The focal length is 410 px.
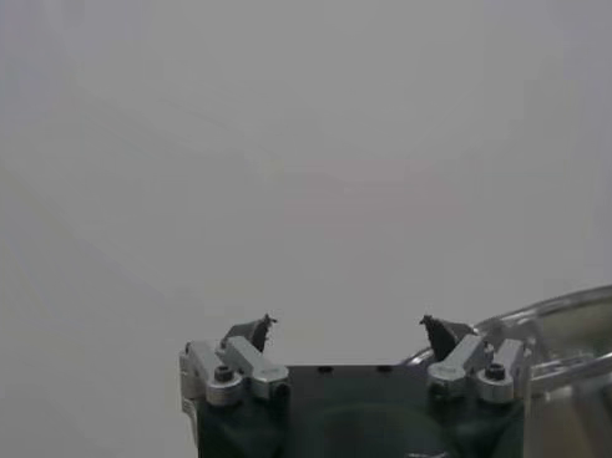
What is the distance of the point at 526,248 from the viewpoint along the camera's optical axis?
72.4 centimetres

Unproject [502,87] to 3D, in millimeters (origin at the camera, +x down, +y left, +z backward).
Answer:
(-273, -382, -773)

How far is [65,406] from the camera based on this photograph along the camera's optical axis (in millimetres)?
660

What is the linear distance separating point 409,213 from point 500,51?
0.381 m

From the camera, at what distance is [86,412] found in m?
0.661

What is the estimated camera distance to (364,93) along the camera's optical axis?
2.468ft

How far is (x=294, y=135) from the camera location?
733 mm

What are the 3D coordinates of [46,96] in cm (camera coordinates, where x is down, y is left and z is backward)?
(-22.0, 43.0, -69.8)

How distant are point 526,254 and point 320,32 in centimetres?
55.5

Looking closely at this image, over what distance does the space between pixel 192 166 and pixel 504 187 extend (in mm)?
560

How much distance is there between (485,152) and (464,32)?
9.56 inches

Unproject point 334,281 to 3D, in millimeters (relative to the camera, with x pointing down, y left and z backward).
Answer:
(91, -50, -700)

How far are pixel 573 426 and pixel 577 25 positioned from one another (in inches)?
33.92

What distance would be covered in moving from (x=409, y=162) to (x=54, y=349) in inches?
26.44

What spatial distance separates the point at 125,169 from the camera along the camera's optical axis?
27.60 inches

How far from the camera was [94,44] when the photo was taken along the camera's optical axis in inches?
28.05

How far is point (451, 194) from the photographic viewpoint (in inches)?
28.72

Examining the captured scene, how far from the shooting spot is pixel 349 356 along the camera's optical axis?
69.3cm
